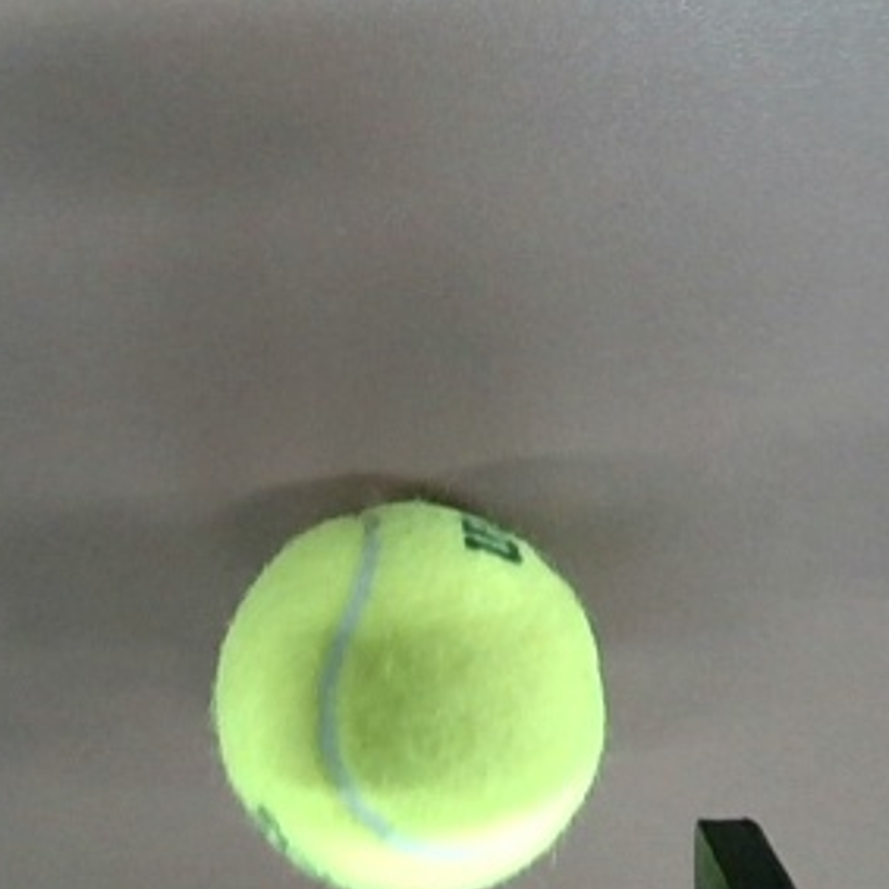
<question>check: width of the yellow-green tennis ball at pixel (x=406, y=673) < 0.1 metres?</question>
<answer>yes</answer>
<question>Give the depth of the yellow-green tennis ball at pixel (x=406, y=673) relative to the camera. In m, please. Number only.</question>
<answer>0.188</answer>
